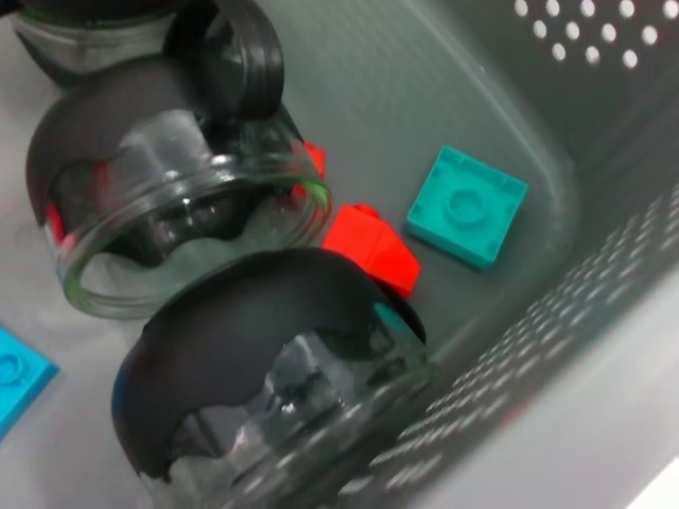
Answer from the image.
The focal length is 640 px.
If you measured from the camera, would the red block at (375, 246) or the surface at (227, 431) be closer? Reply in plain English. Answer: The surface at (227, 431) is nearer the lens.
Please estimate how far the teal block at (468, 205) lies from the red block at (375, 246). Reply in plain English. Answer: Approximately 4.0 centimetres.
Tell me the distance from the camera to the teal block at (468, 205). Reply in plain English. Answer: The depth is 22.1 centimetres.
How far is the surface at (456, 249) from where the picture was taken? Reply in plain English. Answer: The surface at (456, 249) sits about 21.5 centimetres away.
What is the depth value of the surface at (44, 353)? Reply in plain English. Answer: Close to 20.1 centimetres.
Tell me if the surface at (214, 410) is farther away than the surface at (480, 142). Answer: No.
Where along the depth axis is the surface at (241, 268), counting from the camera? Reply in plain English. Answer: Depth: 14.5 centimetres.
